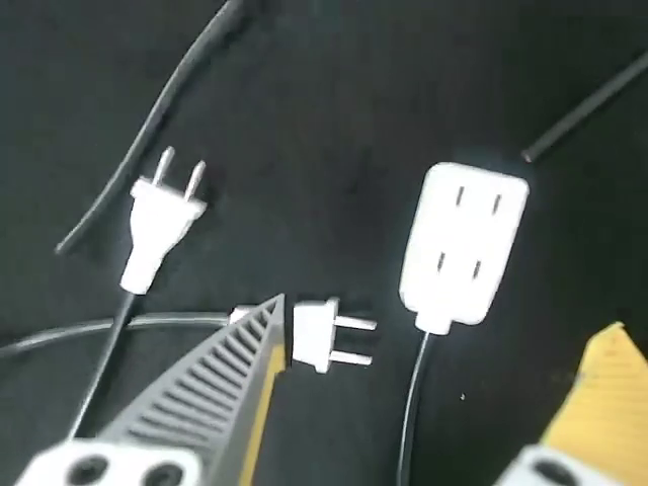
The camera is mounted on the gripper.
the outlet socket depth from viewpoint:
15 centimeters.
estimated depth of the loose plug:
16 centimeters.
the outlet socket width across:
3 centimeters.
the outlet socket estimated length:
6 centimeters.
